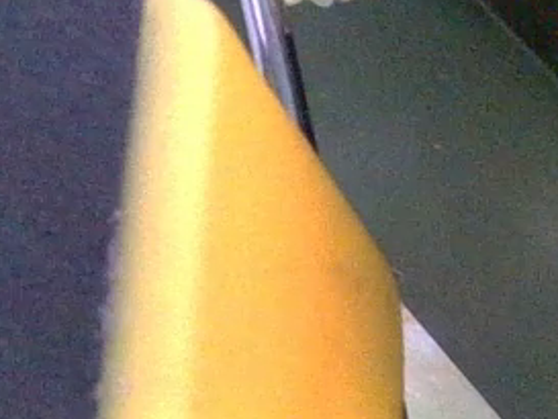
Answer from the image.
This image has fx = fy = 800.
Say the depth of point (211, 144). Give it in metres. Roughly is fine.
0.05 metres
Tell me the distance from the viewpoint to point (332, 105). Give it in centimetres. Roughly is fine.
11 centimetres
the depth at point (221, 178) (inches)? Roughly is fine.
2 inches
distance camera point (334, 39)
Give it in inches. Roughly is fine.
4 inches
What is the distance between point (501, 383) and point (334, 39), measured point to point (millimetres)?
57 millimetres
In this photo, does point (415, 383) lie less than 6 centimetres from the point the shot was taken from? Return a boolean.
false
